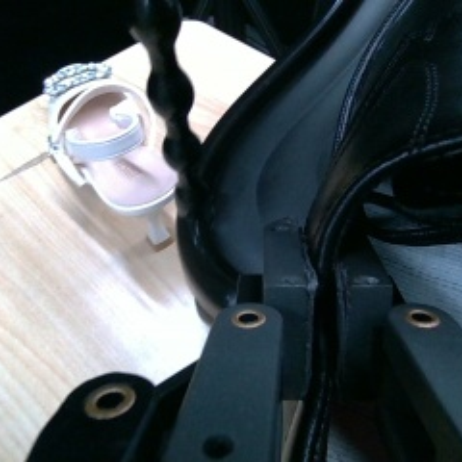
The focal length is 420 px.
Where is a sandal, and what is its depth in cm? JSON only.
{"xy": [104, 154], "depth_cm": 22.3}
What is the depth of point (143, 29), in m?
0.125
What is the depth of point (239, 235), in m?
0.194
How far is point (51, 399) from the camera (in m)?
0.252
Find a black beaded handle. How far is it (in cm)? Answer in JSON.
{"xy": [156, 25], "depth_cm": 12.4}
